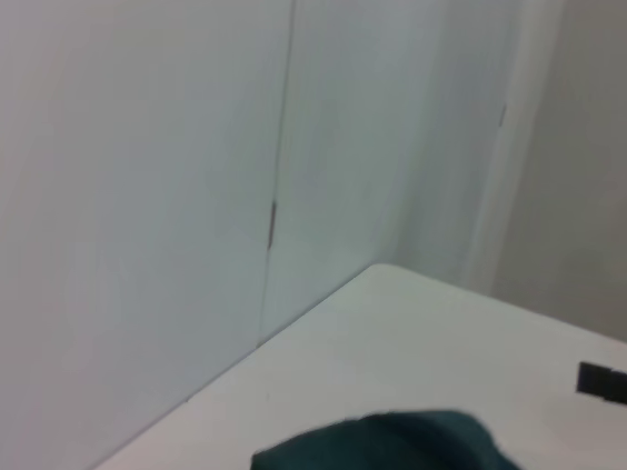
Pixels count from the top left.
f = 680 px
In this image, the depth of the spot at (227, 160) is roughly 0.47 m.
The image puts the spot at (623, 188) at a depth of 1.34 m.
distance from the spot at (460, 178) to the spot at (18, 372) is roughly 0.76 m
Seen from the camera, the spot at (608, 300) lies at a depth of 1.41 m.
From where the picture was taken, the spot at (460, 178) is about 1.00 m away.
